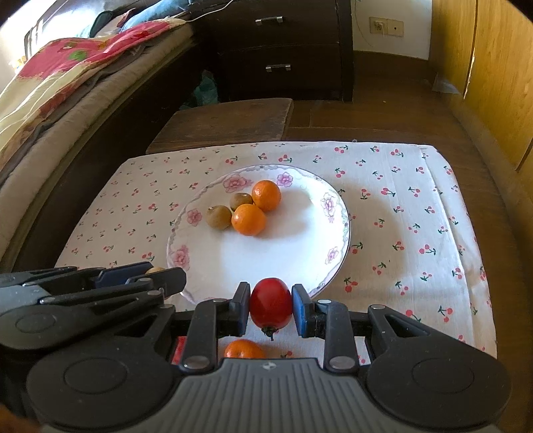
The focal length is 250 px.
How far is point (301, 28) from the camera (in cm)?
63.1
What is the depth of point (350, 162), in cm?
31.5
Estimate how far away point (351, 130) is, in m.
0.76
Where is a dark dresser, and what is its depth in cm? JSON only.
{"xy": [287, 48], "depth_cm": 70.7}
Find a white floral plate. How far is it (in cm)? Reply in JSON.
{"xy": [302, 244], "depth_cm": 25.1}
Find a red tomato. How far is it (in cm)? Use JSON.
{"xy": [270, 301], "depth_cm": 12.3}
